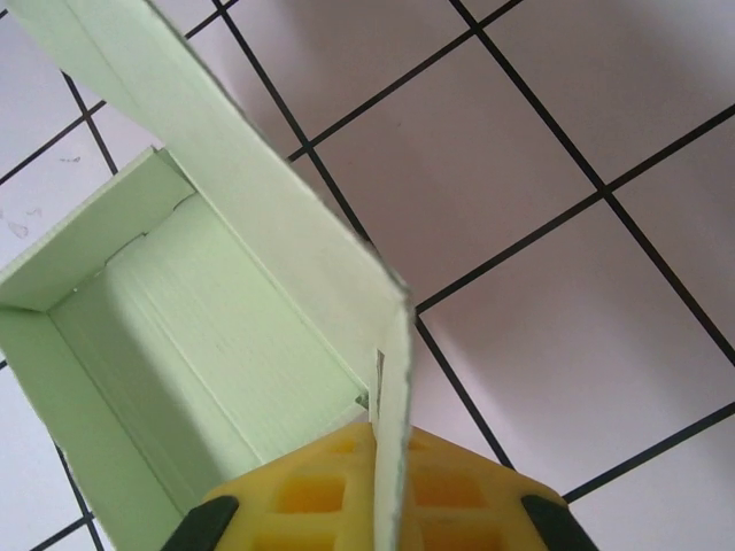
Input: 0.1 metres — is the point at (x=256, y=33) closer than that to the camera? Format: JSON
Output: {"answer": false}
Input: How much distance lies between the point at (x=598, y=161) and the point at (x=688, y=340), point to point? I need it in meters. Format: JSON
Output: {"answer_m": 0.084}
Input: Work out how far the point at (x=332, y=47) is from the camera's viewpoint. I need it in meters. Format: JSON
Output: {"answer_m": 0.234}
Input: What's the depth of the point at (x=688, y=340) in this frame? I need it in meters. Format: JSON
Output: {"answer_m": 0.184}
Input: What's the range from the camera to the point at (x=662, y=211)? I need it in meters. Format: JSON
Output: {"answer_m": 0.192}
